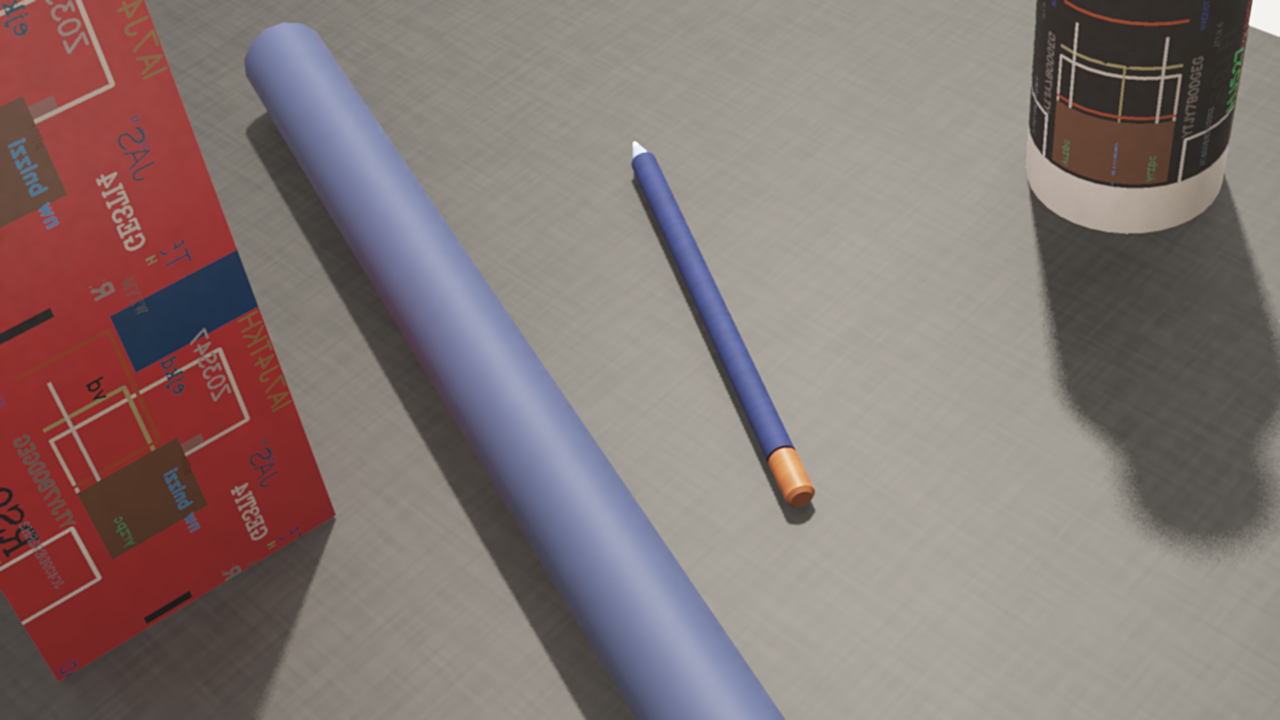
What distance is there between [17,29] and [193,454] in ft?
0.353

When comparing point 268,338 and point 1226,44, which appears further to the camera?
point 1226,44

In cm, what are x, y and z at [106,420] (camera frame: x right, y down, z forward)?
(-10.7, 1.2, 34.9)

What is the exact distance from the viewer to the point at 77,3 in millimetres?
296

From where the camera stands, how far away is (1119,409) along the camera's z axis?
0.402m

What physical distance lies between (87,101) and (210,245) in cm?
4.3

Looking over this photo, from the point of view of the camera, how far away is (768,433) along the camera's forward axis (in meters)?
0.400

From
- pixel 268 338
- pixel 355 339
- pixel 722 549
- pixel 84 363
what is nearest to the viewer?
pixel 84 363

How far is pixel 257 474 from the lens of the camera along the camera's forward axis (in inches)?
15.05

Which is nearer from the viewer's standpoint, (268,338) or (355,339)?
(268,338)

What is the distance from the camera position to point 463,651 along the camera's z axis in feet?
1.231

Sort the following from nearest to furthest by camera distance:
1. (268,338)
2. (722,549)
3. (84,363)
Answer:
(84,363) → (268,338) → (722,549)

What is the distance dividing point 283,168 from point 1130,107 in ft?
0.772

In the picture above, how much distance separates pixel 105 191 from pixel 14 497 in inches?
2.71

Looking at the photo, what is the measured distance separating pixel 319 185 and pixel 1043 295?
0.191m

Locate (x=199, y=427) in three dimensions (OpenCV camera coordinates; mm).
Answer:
(-92, 14, 365)

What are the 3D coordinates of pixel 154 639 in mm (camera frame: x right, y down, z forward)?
(-108, 62, 387)

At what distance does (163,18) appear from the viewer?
0.561 m

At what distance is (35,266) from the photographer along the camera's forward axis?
31.9 centimetres

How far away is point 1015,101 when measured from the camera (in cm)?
48.4

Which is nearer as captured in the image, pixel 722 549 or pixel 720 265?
pixel 722 549

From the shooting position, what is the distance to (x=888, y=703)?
35.5 centimetres

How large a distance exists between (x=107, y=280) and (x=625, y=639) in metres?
0.122
